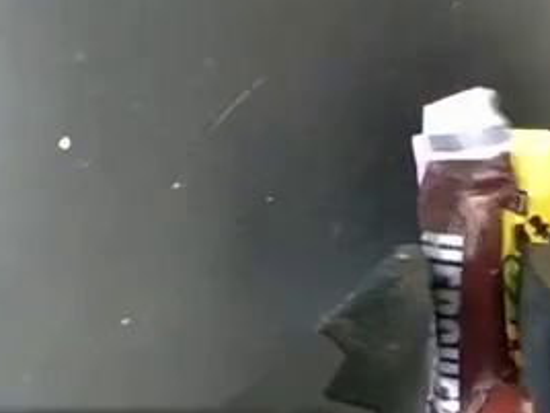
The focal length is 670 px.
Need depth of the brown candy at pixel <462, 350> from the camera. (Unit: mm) 97 mm
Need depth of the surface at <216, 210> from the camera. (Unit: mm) 135 mm
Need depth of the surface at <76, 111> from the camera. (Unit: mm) 139 mm
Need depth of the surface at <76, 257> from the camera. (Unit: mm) 146 mm
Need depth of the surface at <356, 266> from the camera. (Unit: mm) 129 mm
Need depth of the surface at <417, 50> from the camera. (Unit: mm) 118 mm
